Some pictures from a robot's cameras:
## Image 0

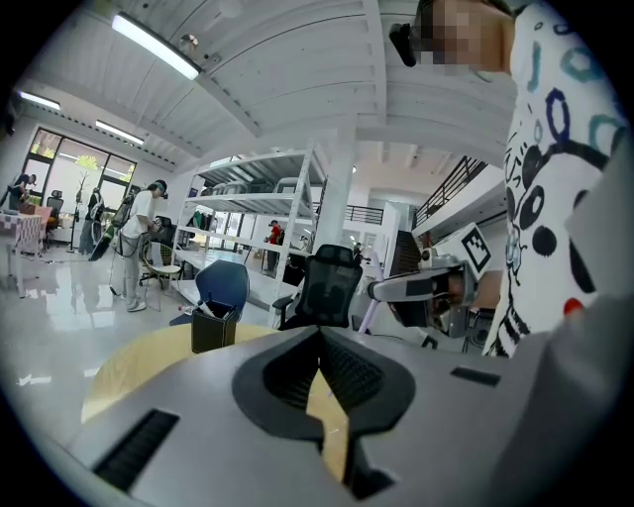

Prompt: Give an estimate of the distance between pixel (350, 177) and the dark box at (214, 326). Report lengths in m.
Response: 1.78m

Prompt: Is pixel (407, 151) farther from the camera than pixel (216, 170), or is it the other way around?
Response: pixel (407, 151)

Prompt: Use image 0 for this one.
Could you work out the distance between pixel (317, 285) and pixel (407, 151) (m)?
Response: 7.42m

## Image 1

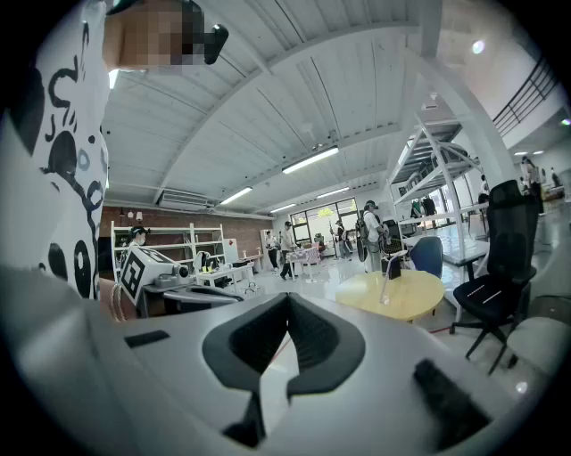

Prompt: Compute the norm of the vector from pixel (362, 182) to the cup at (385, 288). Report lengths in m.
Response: 5.17m

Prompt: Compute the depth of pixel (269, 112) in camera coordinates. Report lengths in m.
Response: 1.60m

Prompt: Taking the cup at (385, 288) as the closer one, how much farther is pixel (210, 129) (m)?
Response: 1.12m

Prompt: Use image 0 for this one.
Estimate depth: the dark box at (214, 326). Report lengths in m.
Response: 0.28m

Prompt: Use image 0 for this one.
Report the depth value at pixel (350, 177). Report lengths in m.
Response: 1.59m

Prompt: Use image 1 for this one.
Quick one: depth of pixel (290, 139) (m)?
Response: 2.27m

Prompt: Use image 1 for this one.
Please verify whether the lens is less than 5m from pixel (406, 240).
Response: yes

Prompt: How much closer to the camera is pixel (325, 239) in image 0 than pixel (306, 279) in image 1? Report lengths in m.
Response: 2.09m

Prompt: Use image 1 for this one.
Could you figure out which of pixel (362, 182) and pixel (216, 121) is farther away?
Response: pixel (362, 182)

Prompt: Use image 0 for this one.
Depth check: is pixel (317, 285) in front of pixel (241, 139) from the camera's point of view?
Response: yes

